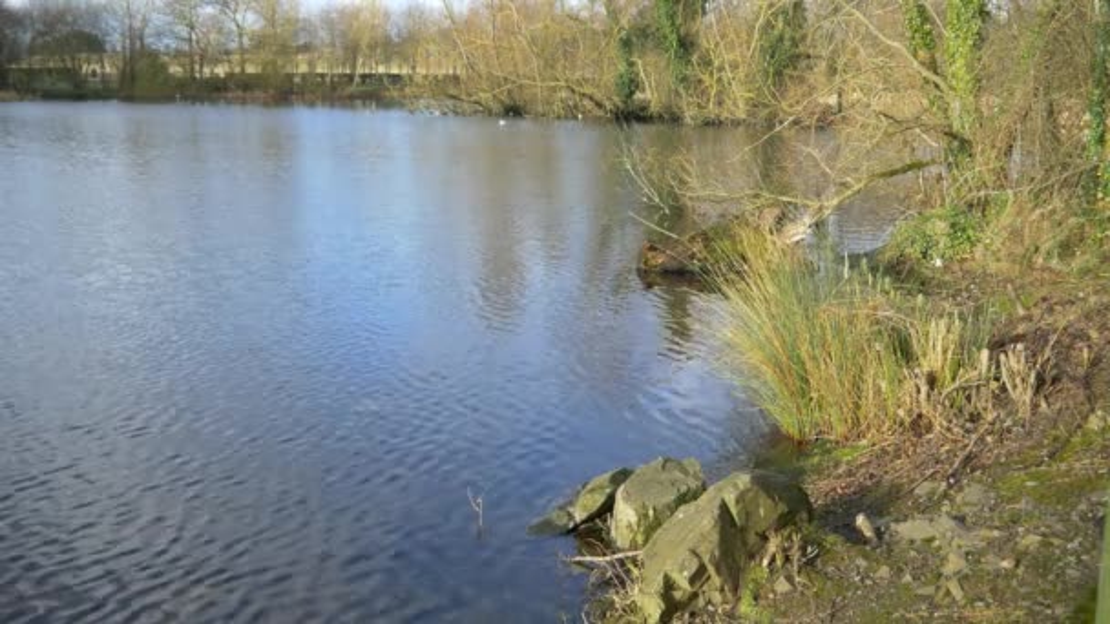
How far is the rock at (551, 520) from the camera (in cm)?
814.8
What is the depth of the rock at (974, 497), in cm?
645.7
